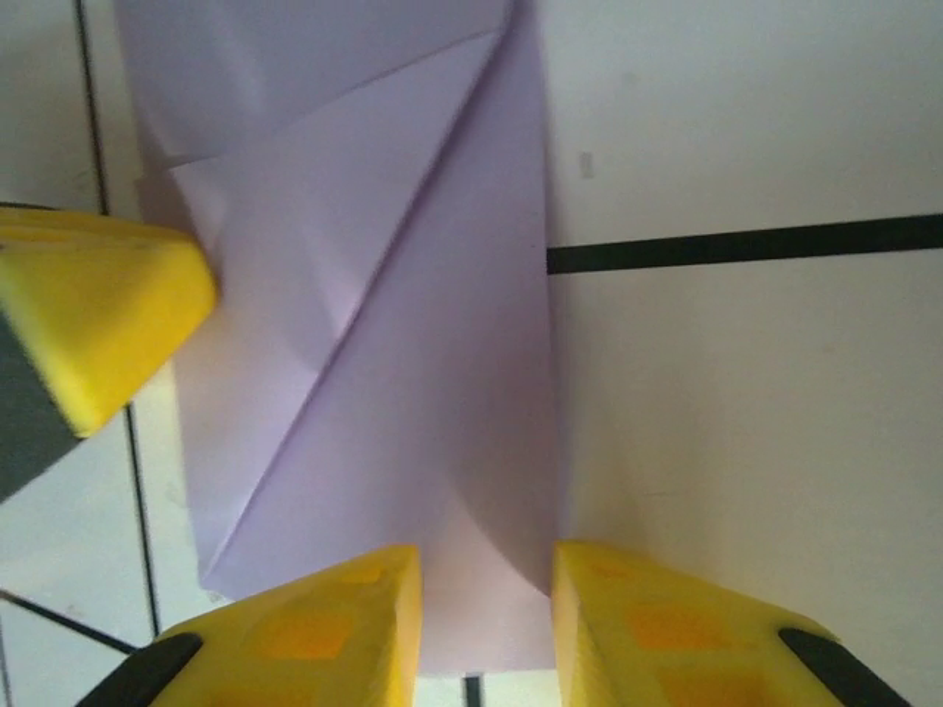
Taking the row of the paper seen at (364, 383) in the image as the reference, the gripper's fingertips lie below it.
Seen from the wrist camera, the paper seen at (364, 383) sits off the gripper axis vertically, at 0.8 inches up.
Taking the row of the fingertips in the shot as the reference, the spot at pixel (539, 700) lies below it.
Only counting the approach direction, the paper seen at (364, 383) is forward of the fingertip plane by 1.1 inches.
